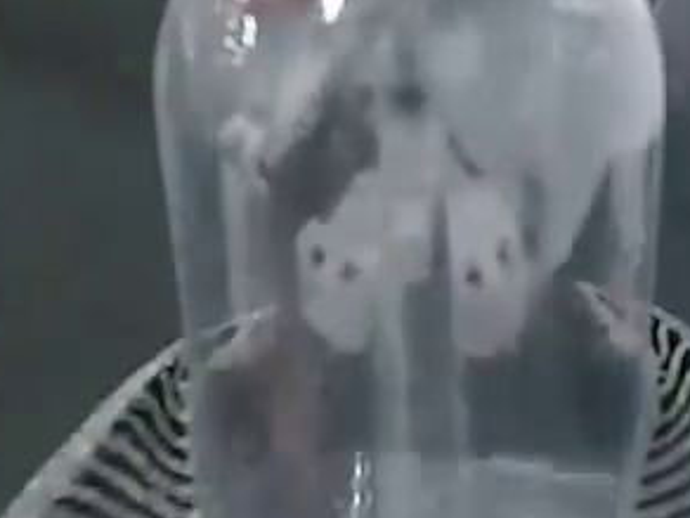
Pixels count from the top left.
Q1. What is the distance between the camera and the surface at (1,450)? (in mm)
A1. Close to 275 mm.

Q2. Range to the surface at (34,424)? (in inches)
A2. 11.0 in or so.

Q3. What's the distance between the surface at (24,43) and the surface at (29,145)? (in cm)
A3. approx 6.2 cm

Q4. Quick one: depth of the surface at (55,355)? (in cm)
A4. Approximately 29.6 cm.

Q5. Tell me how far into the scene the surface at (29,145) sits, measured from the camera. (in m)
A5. 0.359 m from the camera.

